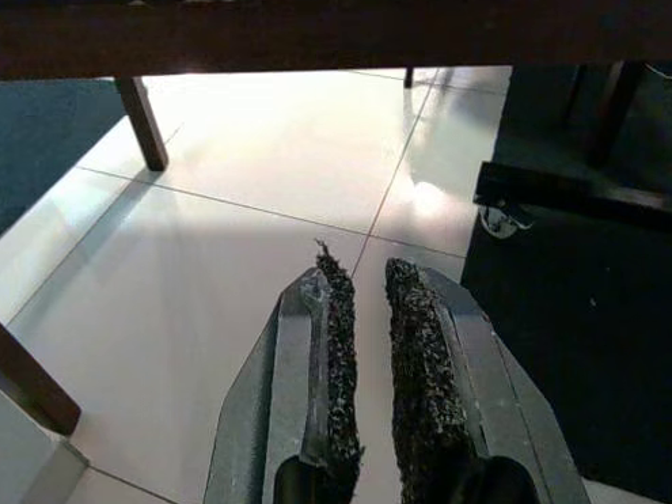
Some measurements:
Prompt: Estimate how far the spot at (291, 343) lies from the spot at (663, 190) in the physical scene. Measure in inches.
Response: 53.0

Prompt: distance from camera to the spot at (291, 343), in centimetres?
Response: 8.4

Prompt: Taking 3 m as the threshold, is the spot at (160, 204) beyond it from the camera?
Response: No

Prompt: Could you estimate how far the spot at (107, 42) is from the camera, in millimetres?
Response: 322

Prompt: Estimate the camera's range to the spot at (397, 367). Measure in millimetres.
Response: 93

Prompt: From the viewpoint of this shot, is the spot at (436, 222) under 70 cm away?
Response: No

